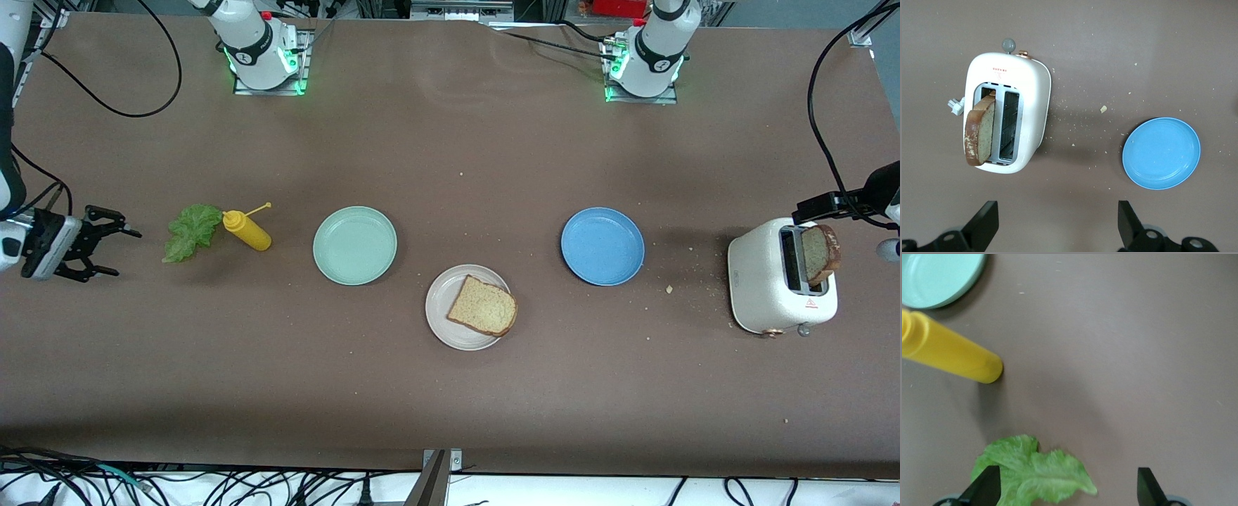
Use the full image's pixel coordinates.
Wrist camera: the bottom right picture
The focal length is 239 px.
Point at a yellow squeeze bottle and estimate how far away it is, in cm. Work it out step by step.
Pixel: (947, 350)
Endpoints: (937, 368), (950, 328)
Size in the image = sqrt((950 - 937)^2 + (368 - 328)^2) = 42 px
True size ≈ 4.7 cm
Depth = focal length * true size / size in the image = 239 * 4.7 / 42 = 26.7 cm
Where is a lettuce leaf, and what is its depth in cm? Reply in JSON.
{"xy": [1033, 480], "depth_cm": 29.1}
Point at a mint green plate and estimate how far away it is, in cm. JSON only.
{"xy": [938, 269], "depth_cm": 43.8}
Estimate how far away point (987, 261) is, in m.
0.419
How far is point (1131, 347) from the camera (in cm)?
31.7
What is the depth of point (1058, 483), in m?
0.282
